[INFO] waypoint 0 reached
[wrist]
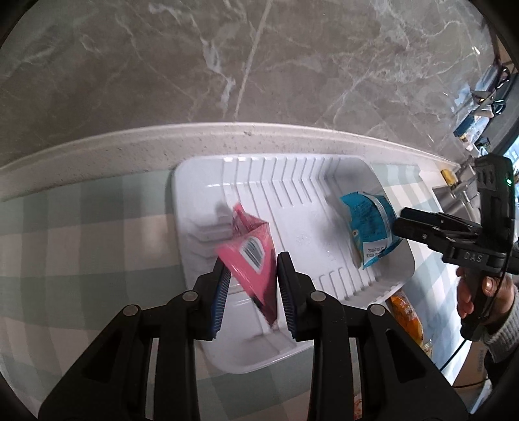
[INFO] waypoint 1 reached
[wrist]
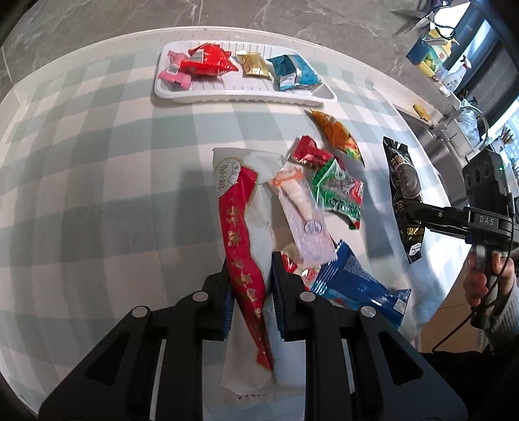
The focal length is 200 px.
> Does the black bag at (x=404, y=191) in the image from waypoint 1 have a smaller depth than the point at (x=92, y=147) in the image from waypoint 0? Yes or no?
No.
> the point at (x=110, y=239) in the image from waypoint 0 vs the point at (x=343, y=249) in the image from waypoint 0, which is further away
The point at (x=343, y=249) in the image from waypoint 0.
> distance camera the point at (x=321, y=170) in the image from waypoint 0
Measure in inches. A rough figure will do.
9 inches.
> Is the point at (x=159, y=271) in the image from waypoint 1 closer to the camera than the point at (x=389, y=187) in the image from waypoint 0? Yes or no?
Yes.
